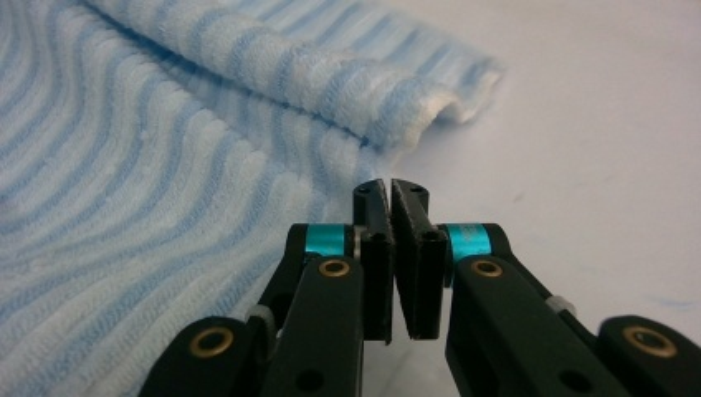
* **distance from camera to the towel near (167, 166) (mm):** 128
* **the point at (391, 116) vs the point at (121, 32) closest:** point at (391, 116)
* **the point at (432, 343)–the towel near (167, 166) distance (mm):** 107
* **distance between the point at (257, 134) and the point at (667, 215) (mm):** 158
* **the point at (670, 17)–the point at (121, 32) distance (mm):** 288
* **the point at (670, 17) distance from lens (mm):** 200
